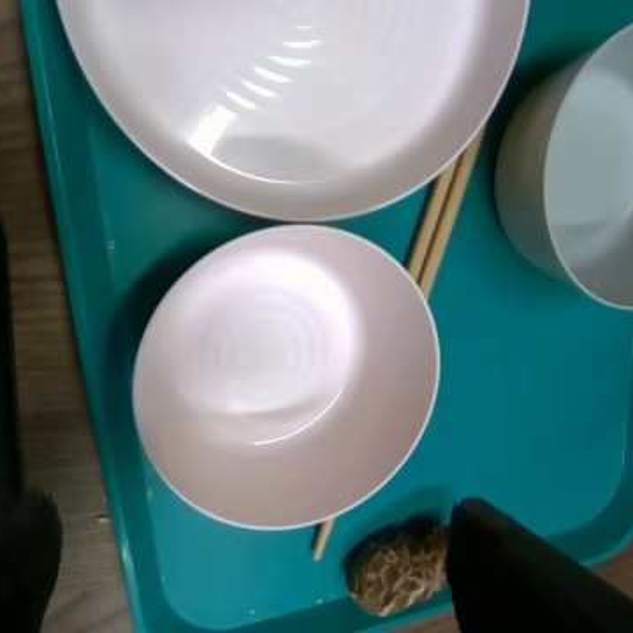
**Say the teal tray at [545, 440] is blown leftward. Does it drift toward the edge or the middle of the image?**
the middle

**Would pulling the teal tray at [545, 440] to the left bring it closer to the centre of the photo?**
yes

